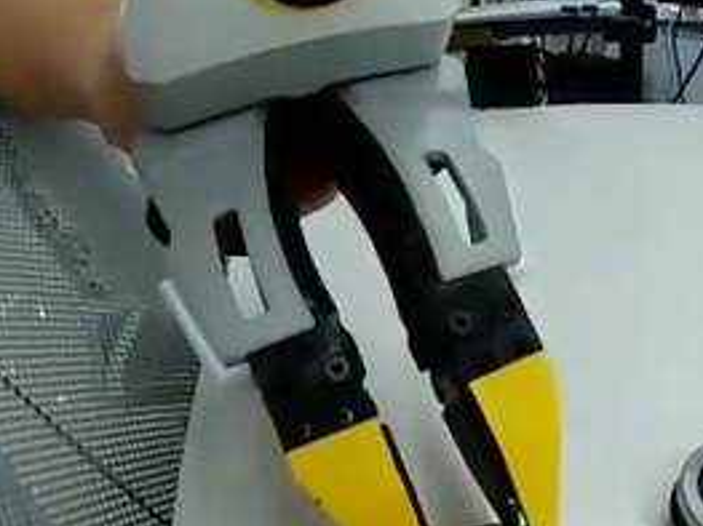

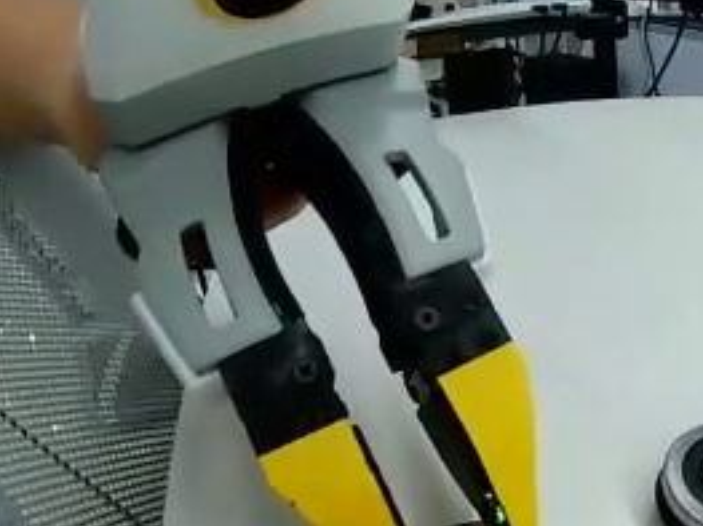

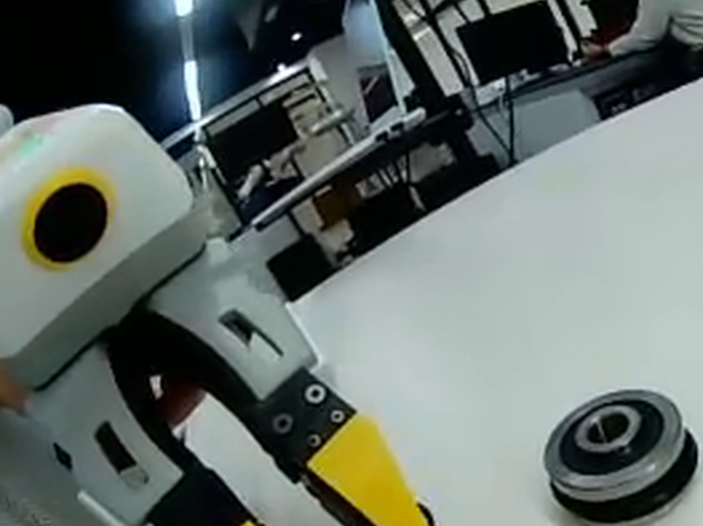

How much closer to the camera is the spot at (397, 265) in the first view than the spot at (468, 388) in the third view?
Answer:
11.4 cm
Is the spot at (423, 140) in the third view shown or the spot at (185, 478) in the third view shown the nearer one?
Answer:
the spot at (185, 478) in the third view shown
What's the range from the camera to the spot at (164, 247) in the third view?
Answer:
17.0 cm
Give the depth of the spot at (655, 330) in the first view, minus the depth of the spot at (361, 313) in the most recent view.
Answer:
-24.7 cm
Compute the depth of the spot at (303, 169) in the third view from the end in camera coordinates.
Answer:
15.8 cm
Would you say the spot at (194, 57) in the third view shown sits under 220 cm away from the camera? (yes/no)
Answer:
no
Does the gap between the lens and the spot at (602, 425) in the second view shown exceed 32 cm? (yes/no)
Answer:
no
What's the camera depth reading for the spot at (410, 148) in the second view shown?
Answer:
13.7 cm
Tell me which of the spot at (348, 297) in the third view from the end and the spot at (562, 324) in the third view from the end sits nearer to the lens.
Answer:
the spot at (562, 324) in the third view from the end
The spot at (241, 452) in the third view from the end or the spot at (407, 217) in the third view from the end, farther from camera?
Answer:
the spot at (241, 452) in the third view from the end
